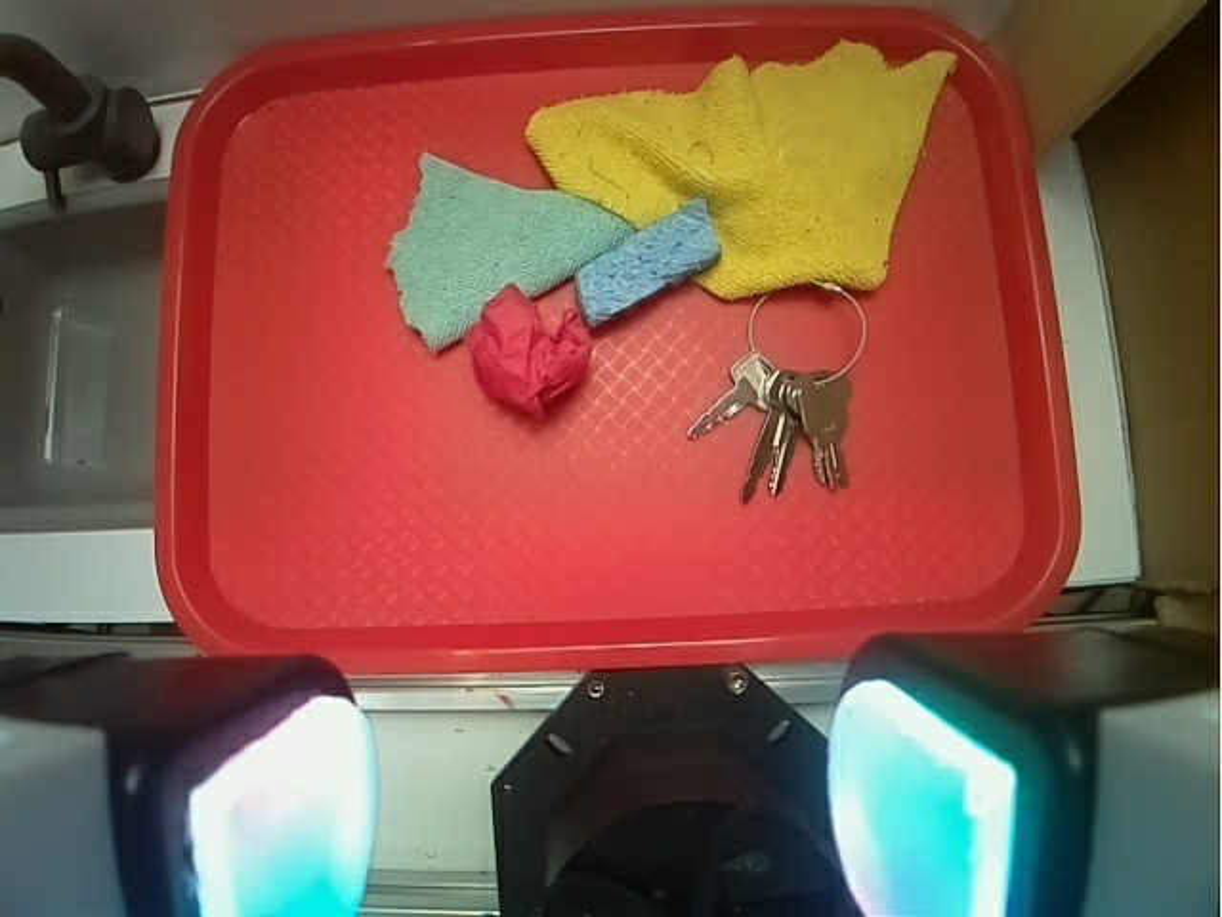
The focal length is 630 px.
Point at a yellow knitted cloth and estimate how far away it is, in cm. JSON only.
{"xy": [774, 165], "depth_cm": 26.5}
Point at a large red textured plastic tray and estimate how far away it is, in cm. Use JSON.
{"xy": [573, 553], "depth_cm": 27.8}
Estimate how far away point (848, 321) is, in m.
0.282
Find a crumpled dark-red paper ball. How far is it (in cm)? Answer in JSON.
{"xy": [529, 350], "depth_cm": 25.6}
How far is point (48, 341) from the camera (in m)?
0.310
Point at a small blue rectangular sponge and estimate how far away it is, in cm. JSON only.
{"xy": [652, 260], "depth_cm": 26.7}
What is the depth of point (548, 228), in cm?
28.2
